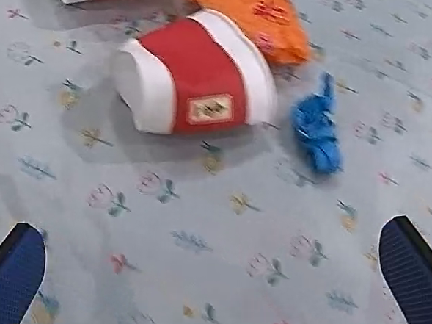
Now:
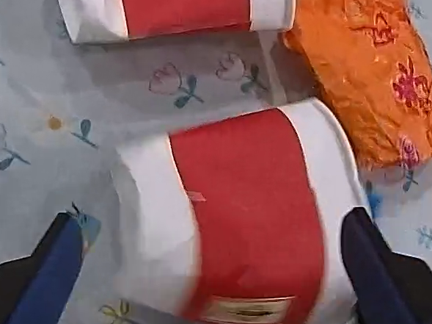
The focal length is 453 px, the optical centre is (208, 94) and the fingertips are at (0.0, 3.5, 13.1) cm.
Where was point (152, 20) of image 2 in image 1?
out of view
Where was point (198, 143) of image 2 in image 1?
[154, 38]
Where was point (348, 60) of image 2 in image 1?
[227, 2]
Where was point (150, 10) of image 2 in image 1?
out of view
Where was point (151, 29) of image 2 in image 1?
out of view
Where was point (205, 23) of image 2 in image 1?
out of view
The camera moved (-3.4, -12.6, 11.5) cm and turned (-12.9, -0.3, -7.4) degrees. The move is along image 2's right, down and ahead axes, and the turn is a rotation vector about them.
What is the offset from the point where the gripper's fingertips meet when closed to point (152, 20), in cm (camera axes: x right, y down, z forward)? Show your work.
Same point in image 1: out of view, so can't triangulate
Depth by eye ≈ 16.5 cm
Right of the camera = (x − centre x) × depth ÷ focal length = (152 − 208) × 16.5 ÷ 453 = -2.0 cm
Down from the camera = (y − centre y) × depth ÷ focal length = (20 − 94) × 16.5 ÷ 453 = -2.7 cm
From the fingertips = (right, down, depth) − fingertips = (-2.0, -2.7, 16.5) − (0.0, 3.5, 13.1) = (-2.0, -6.2, 3.4) cm
Between the fingers? no
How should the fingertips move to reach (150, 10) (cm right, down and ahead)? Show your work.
Same point in image 1: out of view, so can't triangulate
Depth by eye ≈ 16.6 cm
Right of the camera = (x − centre x) × depth ÷ focal length = (150 − 208) × 16.6 ÷ 453 = -2.1 cm
Down from the camera = (y − centre y) × depth ÷ focal length = (10 − 94) × 16.6 ÷ 453 = -3.1 cm
From the fingertips = (right, down, depth) − fingertips = (-2.1, -3.1, 16.6) − (0.0, 3.5, 13.1) = (-2.1, -6.6, 3.5) cm
Between the fingers? no
